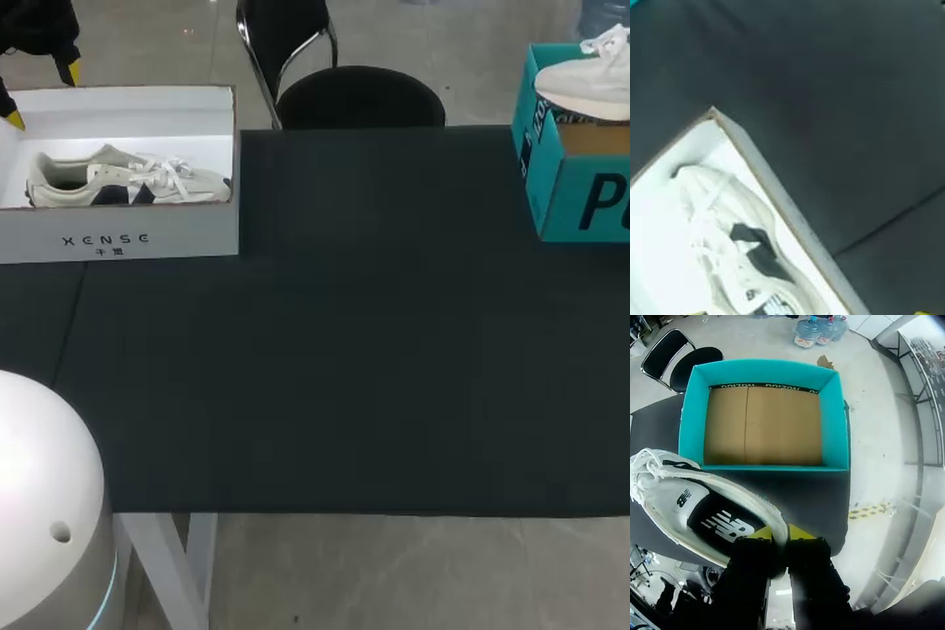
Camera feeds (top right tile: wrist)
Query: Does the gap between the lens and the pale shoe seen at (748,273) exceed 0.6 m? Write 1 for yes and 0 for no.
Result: 0
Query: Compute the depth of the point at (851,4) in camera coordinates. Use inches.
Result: I'd estimate 16.3 in.
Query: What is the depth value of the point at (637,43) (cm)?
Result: Somewhere near 48.6 cm.
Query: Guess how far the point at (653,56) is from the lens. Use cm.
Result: 46.9 cm.
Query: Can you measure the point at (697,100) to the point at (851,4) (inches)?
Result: 11.6 in or so.
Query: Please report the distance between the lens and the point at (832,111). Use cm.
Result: 38.8 cm.
